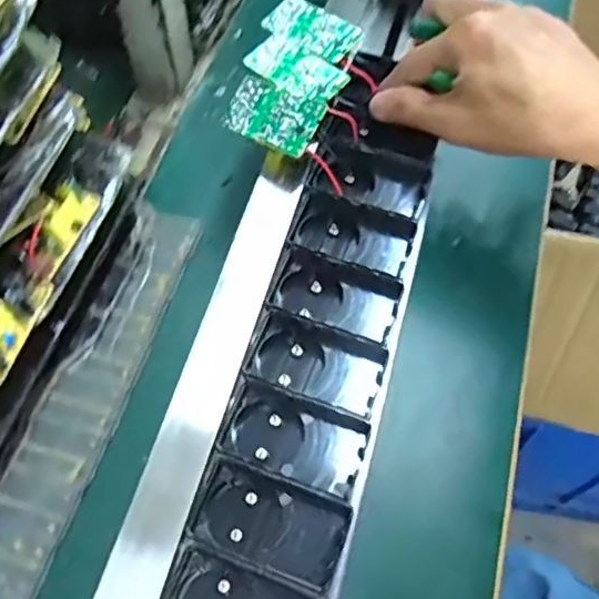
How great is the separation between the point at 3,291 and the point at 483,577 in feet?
1.008

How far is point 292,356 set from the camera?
1.190 feet

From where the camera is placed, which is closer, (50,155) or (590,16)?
(50,155)

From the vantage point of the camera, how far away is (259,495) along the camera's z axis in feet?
1.058

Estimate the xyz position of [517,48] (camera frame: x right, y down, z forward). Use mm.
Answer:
(119, -137, 363)

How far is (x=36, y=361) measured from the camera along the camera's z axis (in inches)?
14.87

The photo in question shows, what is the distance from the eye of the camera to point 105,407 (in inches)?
15.46

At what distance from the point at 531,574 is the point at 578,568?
69.3 centimetres

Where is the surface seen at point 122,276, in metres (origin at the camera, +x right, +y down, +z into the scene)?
(-0.121, -0.015, 0.438)

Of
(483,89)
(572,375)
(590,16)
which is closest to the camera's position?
(483,89)

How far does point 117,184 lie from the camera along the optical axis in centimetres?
40.8

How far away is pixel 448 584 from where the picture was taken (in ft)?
1.181

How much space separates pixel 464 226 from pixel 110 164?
0.257 m

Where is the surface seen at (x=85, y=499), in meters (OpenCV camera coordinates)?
(-0.127, 0.119, 0.374)

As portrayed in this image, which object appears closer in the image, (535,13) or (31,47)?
(31,47)

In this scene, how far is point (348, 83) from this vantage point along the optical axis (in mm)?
429

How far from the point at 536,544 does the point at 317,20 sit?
0.926 m

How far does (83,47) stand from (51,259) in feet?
0.865

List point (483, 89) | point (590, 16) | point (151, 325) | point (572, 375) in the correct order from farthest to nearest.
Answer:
point (590, 16) → point (572, 375) → point (151, 325) → point (483, 89)

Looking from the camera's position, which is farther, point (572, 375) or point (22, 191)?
point (572, 375)

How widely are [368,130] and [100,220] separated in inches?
7.49

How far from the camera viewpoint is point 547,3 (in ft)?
2.436

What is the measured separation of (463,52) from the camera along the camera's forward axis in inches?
14.73
